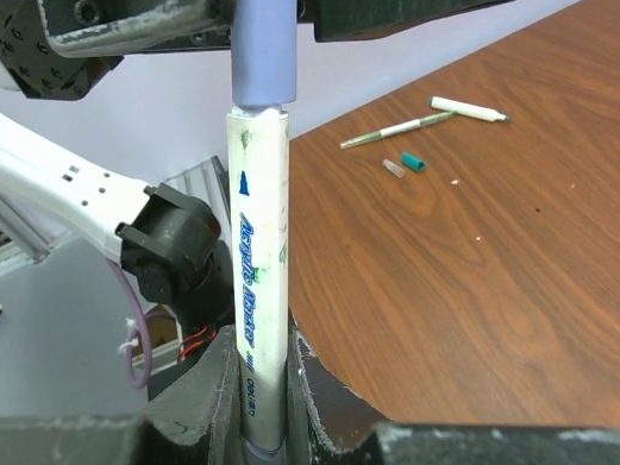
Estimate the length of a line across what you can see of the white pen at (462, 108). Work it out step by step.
Real size: about 10.3 cm
Edge pixels: (429, 101), (509, 119)
Apparent size = sqrt((509 - 429)^2 + (119 - 101)^2) = 82 px
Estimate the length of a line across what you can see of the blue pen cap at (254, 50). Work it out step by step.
Real size: about 1.2 cm
Edge pixels: (231, 50), (296, 50)
Apparent size = 296 - 231 = 65 px
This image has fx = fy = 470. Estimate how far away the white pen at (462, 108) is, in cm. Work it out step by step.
Distance = focal length * real size / apparent size = 470 * 10.3 / 82 = 59.0 cm
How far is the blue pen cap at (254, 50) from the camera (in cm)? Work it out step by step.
Distance = focal length * real size / apparent size = 470 * 1.2 / 65 = 8.7 cm
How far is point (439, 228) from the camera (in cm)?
47.2
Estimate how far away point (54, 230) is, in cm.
71.8
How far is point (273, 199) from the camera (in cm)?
9.4
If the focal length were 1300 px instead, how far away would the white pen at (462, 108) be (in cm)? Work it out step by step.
Distance = focal length * real size / apparent size = 1300 * 10.3 / 82 = 163.3 cm
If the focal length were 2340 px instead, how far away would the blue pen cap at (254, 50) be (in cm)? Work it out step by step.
Distance = focal length * real size / apparent size = 2340 * 1.2 / 65 = 43.2 cm
